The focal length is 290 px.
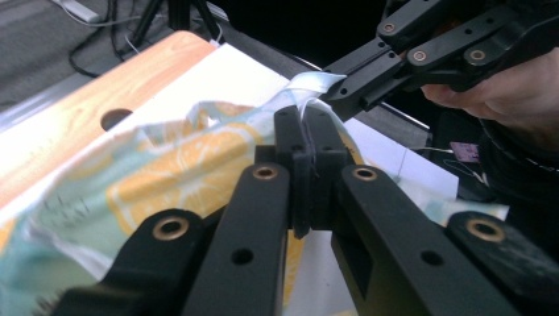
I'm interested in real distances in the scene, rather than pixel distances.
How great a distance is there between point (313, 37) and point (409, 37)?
4.195ft

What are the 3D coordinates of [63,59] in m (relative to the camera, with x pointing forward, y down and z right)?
(1.236, -0.429, -0.940)

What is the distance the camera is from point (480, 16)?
0.439ft

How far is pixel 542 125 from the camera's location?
0.21 m

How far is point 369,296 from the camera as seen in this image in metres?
0.07

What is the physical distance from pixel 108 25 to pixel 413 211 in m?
1.75

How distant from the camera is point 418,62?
0.14 m

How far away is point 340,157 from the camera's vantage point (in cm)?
8.8

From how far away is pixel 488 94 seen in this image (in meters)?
0.17

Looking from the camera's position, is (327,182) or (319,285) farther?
(319,285)

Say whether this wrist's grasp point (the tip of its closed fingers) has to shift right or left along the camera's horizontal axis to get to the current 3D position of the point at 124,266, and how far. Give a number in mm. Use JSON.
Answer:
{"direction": "left", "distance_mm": 34}

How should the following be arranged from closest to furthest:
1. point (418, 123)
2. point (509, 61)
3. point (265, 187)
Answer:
1. point (265, 187)
2. point (509, 61)
3. point (418, 123)

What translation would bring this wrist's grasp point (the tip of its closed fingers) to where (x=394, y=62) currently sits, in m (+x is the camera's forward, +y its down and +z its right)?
(0.039, -0.045, 0.055)

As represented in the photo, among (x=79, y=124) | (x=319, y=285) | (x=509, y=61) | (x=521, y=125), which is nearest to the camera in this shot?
(x=509, y=61)

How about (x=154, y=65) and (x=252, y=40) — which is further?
(x=252, y=40)

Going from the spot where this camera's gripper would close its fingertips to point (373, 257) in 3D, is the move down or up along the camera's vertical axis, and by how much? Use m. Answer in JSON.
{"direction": "down", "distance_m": 0.026}

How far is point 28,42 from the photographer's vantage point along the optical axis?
123.3 centimetres

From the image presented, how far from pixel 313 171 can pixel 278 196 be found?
0.02 metres

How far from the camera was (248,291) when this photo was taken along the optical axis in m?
0.05

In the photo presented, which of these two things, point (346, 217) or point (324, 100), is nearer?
point (346, 217)

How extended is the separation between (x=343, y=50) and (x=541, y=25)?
126.3 centimetres

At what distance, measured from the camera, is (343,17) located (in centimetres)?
120.5

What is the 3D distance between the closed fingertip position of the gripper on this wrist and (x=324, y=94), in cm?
5.2

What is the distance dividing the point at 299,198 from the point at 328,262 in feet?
0.99

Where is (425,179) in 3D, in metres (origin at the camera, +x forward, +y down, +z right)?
(0.482, 0.036, 0.246)

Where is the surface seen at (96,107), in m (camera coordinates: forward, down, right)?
(0.421, -0.076, -0.271)

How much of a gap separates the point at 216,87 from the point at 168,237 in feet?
1.49
